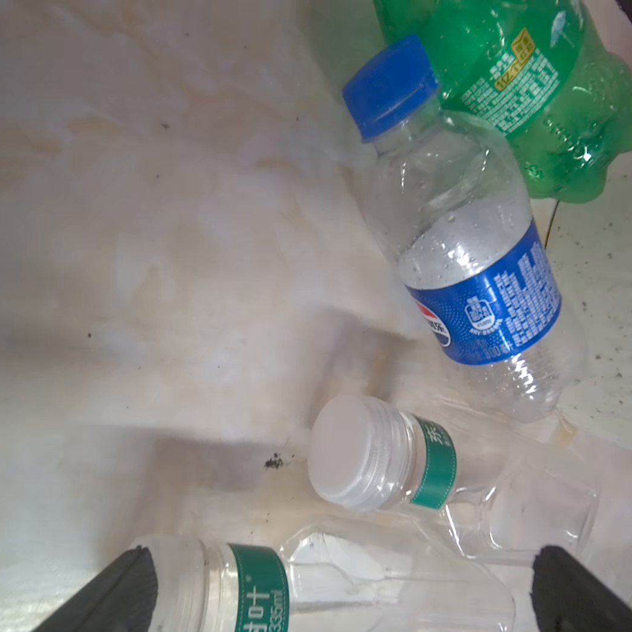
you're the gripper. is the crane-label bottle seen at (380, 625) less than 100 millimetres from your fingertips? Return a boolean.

true

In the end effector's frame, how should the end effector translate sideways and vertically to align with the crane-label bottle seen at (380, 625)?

right: 16 millimetres, then down: 61 millimetres

